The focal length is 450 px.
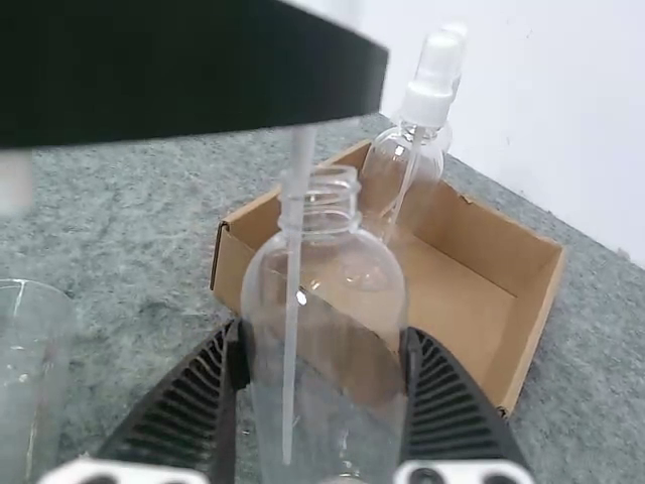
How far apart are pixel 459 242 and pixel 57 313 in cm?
24.9

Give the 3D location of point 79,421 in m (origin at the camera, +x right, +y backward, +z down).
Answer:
(-0.100, -0.180, 0.071)

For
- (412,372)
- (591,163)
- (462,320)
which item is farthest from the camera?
(591,163)

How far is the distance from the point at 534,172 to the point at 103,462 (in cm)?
50.1

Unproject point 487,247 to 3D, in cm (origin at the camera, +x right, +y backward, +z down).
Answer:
(10.8, -31.7, 0.3)

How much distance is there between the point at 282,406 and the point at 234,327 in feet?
0.085

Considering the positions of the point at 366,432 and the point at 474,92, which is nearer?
the point at 366,432

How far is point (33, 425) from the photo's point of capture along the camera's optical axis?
0.574 feet

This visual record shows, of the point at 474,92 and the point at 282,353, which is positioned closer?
the point at 282,353

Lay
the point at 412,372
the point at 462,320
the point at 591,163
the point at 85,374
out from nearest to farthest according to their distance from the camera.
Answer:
the point at 412,372 < the point at 85,374 < the point at 462,320 < the point at 591,163

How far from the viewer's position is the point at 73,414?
18.1 cm

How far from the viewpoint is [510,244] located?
1.005ft

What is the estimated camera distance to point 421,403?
9.6 centimetres

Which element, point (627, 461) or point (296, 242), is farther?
point (627, 461)

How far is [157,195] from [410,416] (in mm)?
239

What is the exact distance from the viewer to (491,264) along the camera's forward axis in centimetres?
31.9

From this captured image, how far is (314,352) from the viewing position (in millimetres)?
115

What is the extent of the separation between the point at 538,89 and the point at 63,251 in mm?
445

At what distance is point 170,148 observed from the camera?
32.5 centimetres

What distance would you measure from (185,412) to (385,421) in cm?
5.4

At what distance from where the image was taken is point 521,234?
30.1 centimetres

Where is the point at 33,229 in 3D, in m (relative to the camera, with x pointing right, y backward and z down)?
(-0.159, -0.244, -0.007)

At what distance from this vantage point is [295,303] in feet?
0.367
